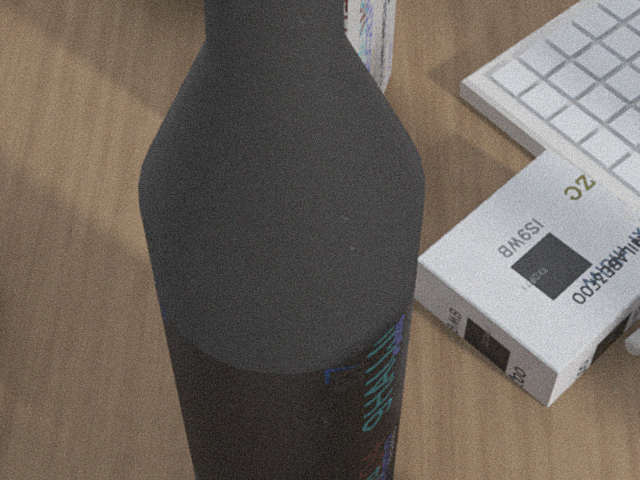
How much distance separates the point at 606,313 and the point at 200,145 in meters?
0.247

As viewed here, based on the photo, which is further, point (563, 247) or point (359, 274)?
point (563, 247)

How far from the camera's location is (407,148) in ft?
1.009

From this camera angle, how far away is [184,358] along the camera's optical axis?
1.130 feet

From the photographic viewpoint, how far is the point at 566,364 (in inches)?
18.29

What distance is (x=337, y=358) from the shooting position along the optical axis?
12.74 inches

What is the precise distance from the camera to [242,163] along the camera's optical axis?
0.277m

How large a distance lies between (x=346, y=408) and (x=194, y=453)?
81mm

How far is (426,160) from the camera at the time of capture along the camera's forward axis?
561mm

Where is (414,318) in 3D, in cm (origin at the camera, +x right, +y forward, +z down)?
(4.0, 51.1, 3.3)

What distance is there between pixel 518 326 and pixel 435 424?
52 mm

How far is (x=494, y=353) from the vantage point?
491mm

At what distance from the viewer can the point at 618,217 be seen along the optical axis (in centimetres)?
50.5

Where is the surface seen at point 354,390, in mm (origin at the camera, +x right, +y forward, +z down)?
(10, 344, 43)

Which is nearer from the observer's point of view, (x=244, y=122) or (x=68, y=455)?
(x=244, y=122)

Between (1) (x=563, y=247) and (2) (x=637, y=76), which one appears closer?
(1) (x=563, y=247)

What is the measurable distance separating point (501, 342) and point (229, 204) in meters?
0.225

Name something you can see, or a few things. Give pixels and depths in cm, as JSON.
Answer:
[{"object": "box", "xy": [538, 275], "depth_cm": 48.8}]
